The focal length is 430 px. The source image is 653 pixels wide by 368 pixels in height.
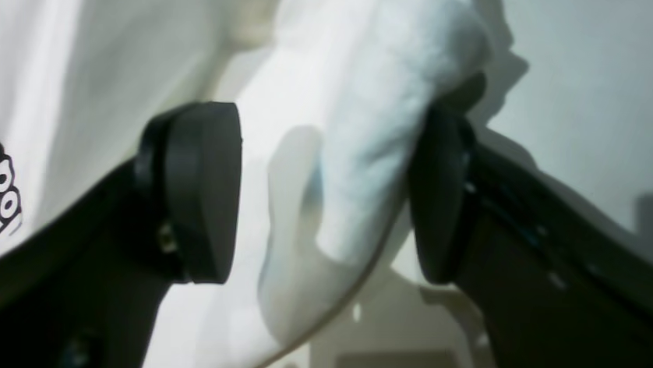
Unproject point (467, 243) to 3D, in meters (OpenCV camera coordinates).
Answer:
(0.028, 0.012, 0.084)

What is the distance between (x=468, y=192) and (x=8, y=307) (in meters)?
0.071

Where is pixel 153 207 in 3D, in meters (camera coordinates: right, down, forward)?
(-0.032, 0.004, 0.082)

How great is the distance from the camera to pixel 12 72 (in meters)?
0.256

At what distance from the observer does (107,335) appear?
7.4 centimetres

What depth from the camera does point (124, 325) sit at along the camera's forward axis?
0.078m

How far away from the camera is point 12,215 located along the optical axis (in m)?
0.258

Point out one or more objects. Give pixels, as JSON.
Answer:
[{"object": "shirt", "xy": [385, 108]}]

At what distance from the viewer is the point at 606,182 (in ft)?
0.337

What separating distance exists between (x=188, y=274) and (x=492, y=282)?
6.1cm

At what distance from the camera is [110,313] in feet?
0.245

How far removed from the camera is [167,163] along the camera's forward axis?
0.082 meters

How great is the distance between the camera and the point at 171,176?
0.267 feet
